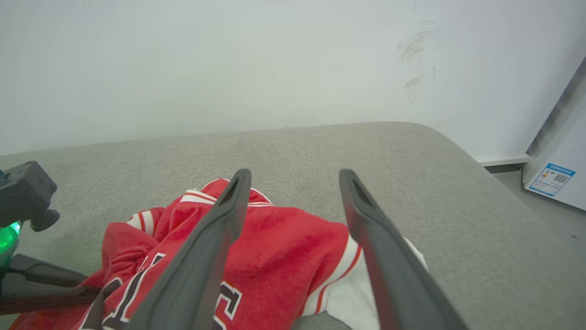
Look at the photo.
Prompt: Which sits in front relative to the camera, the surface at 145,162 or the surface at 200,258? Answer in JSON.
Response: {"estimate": "surface at 200,258"}

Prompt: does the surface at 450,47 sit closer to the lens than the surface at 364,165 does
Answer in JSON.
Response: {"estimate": false}

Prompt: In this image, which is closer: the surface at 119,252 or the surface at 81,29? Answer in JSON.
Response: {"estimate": "surface at 119,252"}

